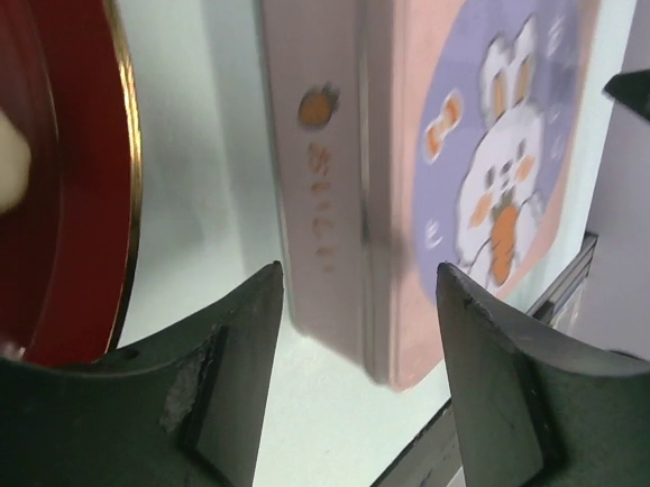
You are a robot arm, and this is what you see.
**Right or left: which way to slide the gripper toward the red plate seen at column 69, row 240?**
Left

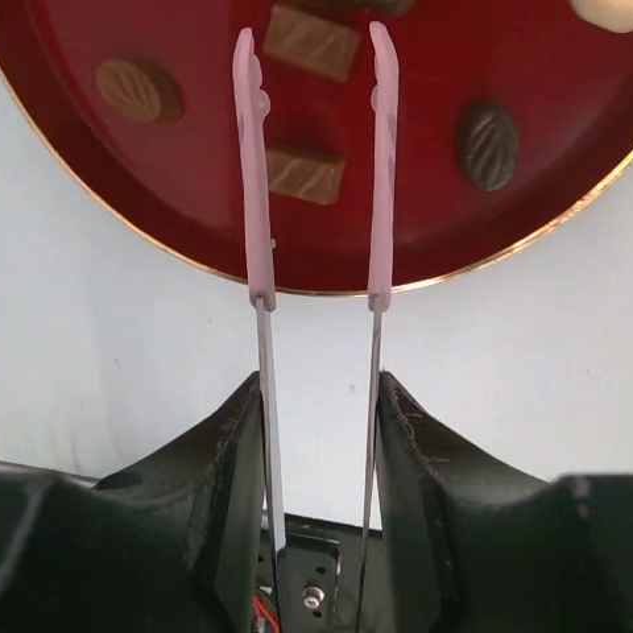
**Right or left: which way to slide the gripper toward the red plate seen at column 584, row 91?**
Right

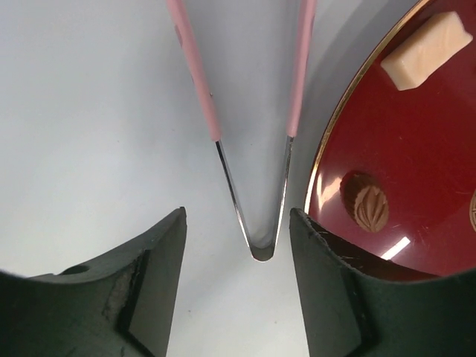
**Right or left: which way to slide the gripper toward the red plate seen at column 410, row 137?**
Right

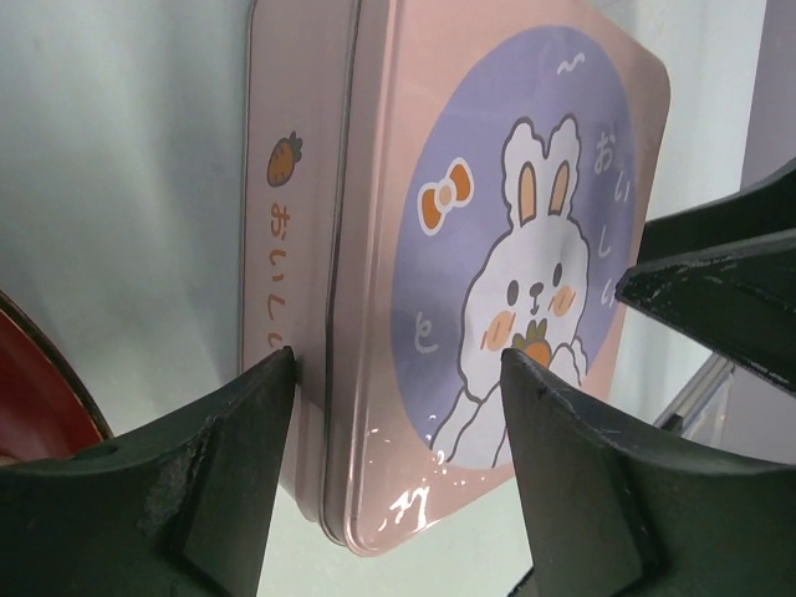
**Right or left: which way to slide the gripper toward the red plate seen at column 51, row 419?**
Left

